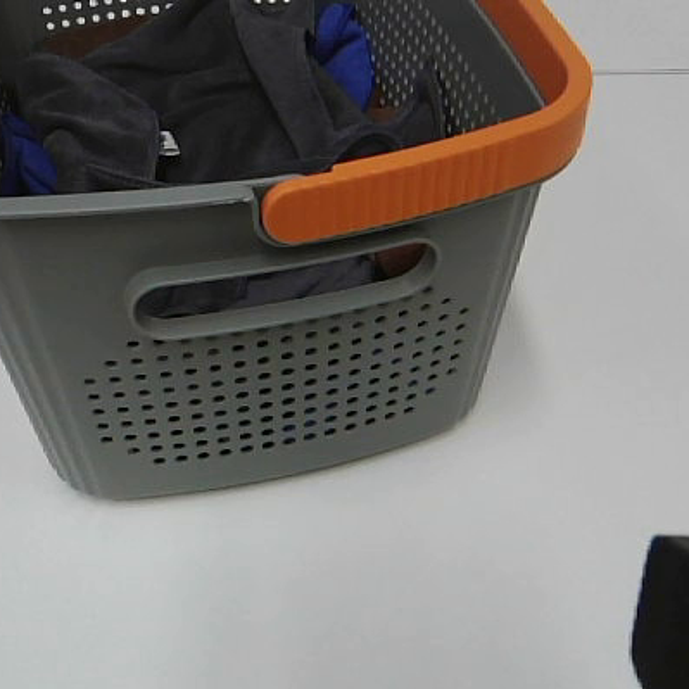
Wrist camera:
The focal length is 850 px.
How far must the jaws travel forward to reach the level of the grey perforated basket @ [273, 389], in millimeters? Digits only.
242
